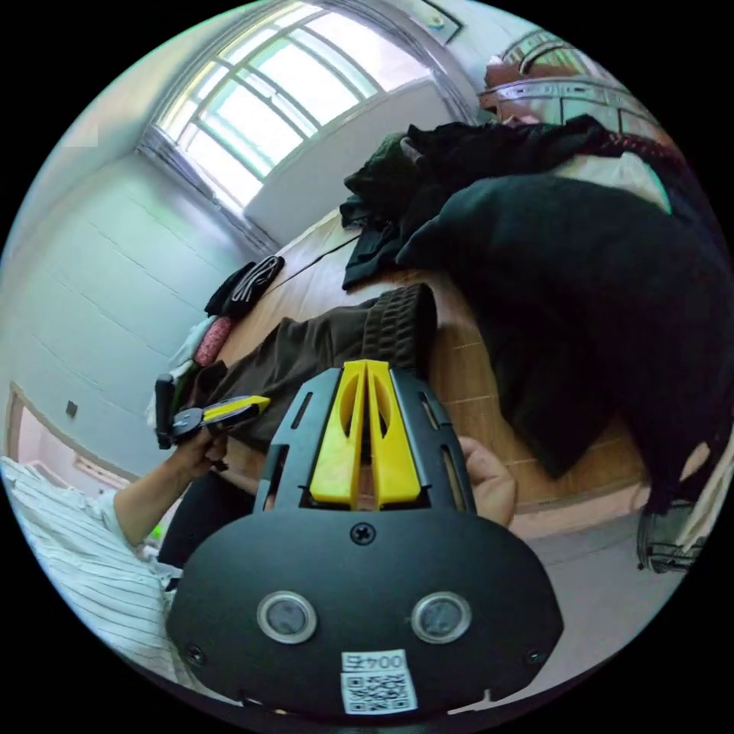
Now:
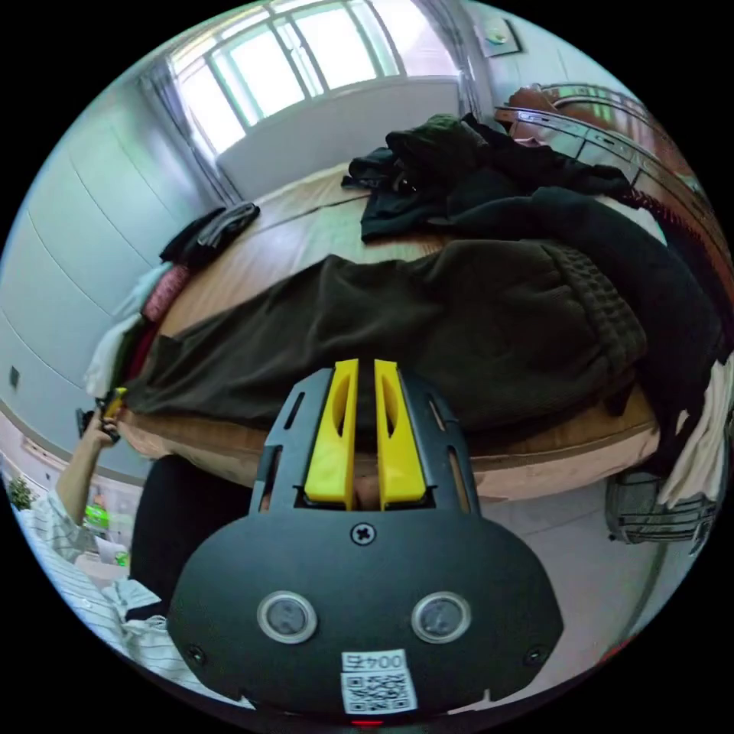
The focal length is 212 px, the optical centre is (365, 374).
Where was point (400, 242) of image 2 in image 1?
[375, 284]
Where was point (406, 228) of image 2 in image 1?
[375, 269]
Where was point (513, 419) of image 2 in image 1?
hidden
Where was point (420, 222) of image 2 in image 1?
[386, 261]
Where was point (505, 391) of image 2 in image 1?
hidden
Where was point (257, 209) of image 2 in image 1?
[281, 259]
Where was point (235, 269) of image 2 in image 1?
[262, 322]
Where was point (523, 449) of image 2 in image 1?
hidden
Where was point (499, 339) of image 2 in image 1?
hidden
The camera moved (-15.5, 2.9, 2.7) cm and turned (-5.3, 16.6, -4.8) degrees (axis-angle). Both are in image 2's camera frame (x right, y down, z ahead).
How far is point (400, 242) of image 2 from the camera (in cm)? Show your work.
Match in image 1: (375, 284)
Lens distortion: too large to triangulate
Depth ~ 36.5 cm
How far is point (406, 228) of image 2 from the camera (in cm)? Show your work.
Match in image 1: (375, 269)
Lens distortion: too large to triangulate
Depth ~ 35.7 cm
